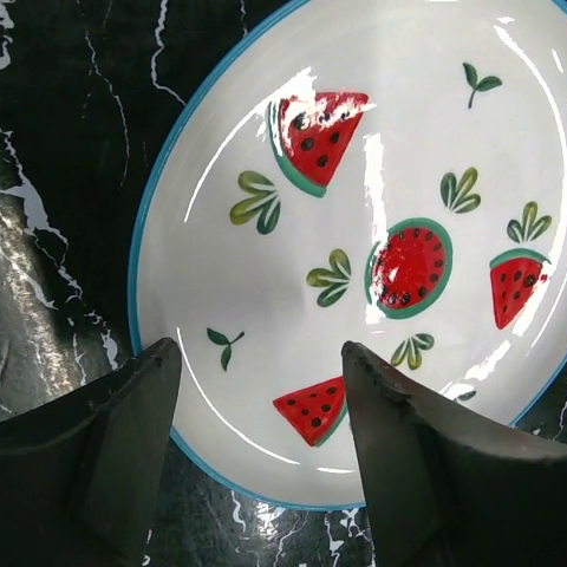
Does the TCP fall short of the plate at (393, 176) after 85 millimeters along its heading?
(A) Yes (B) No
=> (B) No
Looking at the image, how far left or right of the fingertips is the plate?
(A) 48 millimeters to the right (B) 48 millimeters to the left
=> (A) 48 millimeters to the right
